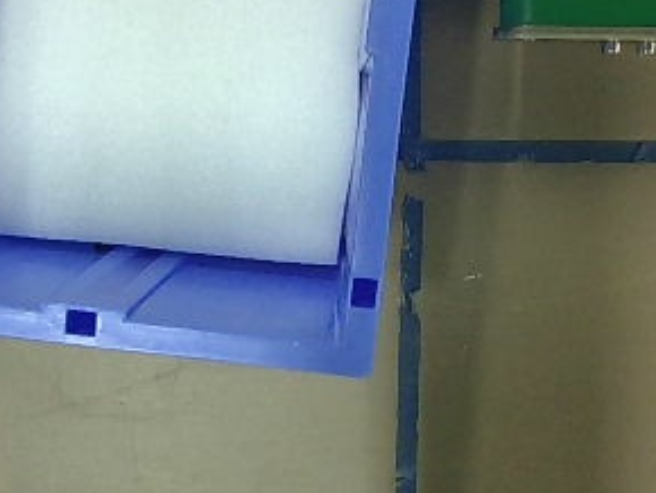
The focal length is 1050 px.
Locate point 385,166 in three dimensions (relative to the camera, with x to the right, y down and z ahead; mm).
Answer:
(19, -27, 352)

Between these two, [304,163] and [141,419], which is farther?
[141,419]

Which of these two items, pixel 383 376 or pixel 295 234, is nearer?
pixel 295 234

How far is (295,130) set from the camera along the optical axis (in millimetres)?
454

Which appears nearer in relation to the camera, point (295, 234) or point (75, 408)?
point (295, 234)

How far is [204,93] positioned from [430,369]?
0.550ft

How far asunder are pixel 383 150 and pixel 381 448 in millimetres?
201

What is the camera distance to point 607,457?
19.73 inches

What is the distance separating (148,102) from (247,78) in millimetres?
45

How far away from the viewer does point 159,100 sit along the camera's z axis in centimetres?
45.2

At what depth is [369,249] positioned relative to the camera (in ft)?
1.17

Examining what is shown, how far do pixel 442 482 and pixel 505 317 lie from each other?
8.6 cm

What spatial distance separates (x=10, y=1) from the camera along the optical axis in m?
0.45

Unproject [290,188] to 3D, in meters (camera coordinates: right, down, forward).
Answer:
(-0.016, -0.025, 0.457)

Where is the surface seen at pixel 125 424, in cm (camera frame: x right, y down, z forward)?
(-9.8, 8.6, 50.6)

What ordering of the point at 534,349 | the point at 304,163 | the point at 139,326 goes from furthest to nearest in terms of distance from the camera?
1. the point at 534,349
2. the point at 304,163
3. the point at 139,326

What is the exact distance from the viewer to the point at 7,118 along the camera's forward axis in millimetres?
453

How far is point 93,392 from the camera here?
19.87 inches

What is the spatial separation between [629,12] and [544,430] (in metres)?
0.20

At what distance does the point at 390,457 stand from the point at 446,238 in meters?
0.11

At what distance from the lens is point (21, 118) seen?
45.3 centimetres

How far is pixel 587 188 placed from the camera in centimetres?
48.4

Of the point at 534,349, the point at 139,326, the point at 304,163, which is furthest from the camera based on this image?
the point at 534,349
